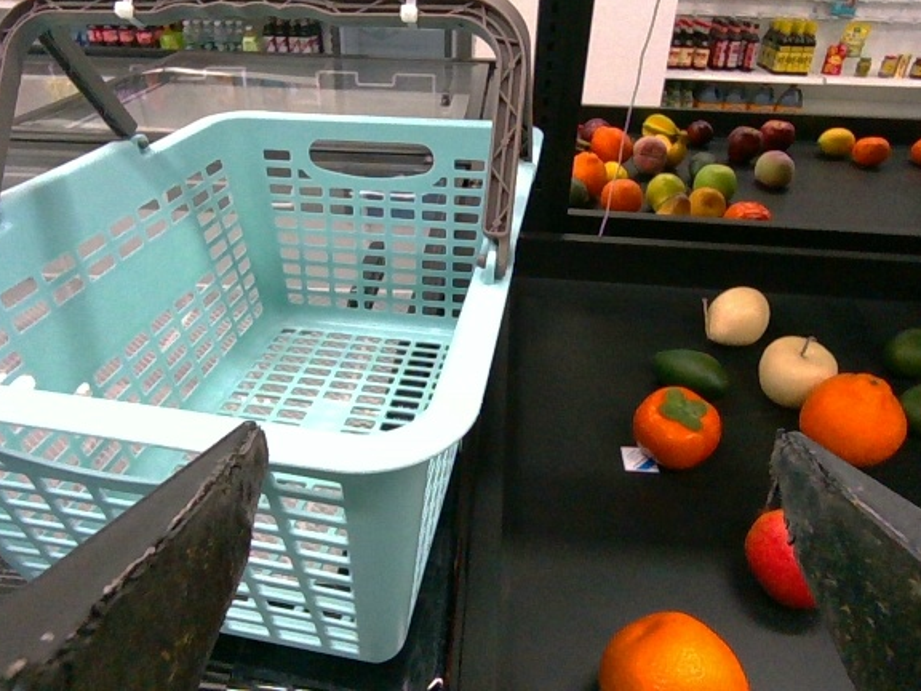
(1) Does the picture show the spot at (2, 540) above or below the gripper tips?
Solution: below
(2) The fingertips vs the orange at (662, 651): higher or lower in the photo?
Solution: higher
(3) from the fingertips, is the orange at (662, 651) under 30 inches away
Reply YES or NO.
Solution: YES
